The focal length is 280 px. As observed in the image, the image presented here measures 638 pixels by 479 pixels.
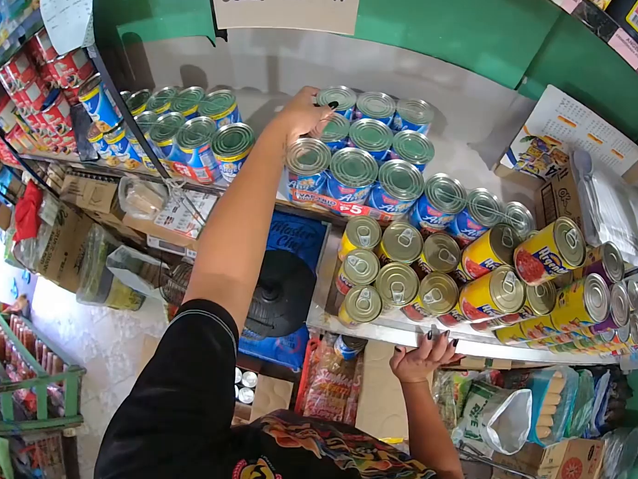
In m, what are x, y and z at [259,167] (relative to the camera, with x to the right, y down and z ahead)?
(-0.076, -0.091, 0.346)

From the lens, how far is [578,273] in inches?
12.51

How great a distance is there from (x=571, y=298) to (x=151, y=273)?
1.71 meters

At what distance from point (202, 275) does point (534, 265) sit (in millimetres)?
396

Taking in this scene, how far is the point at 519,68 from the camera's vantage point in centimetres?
34.2

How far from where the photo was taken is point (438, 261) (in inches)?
16.30

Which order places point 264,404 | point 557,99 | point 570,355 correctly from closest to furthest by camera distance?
point 557,99 → point 570,355 → point 264,404

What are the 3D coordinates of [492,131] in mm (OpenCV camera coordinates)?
(373, -244, 506)

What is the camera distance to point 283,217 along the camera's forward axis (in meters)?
1.20

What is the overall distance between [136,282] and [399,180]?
4.085 feet

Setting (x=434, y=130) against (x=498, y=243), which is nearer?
(x=498, y=243)

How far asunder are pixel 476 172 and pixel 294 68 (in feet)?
1.52

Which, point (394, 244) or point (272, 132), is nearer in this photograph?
point (272, 132)

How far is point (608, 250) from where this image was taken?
268 millimetres

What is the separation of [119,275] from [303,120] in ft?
4.00

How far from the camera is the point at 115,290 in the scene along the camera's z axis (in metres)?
1.16

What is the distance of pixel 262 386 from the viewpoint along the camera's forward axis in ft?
3.65

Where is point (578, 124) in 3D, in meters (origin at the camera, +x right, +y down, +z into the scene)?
(0.488, -0.232, 0.337)

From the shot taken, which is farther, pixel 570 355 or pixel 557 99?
pixel 570 355

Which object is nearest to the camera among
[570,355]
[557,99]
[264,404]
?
[557,99]

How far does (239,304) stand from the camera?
0.29m

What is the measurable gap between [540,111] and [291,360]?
1148mm

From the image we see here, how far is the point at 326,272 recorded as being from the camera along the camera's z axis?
1.610ft
